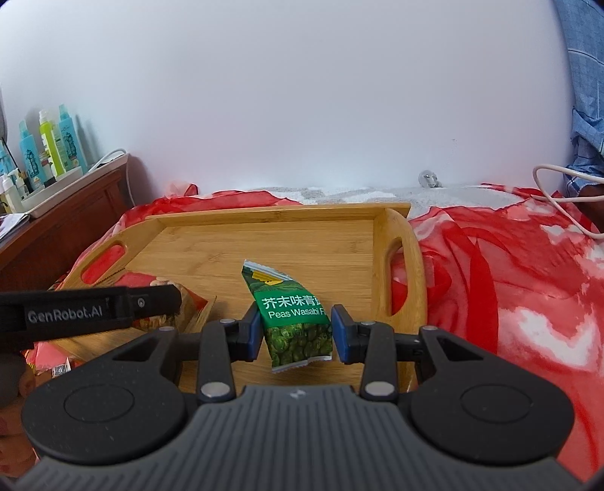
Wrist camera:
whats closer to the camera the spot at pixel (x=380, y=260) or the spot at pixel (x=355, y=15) spot at pixel (x=380, y=260)
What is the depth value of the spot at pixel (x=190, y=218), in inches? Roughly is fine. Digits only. 14
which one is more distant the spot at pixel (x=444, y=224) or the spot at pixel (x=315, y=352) spot at pixel (x=444, y=224)
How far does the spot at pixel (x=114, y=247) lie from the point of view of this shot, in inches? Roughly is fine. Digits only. 13
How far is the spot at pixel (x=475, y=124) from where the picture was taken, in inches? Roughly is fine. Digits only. 15
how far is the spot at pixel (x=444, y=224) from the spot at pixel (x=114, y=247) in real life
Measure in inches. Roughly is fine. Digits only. 16
